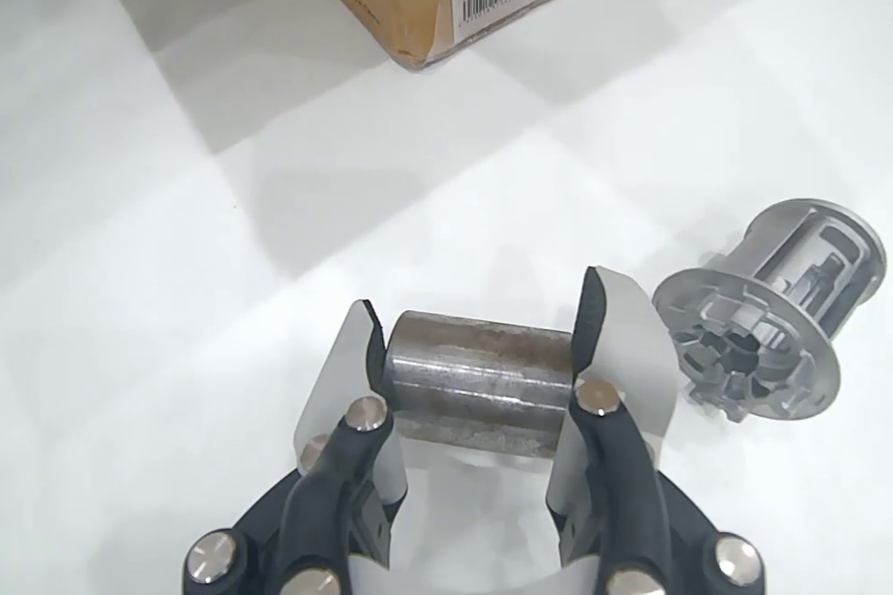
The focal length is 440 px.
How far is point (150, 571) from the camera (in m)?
0.14
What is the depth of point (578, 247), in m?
0.18
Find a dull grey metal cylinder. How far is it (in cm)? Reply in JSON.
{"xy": [751, 321], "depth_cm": 11.9}
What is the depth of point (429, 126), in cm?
19.5
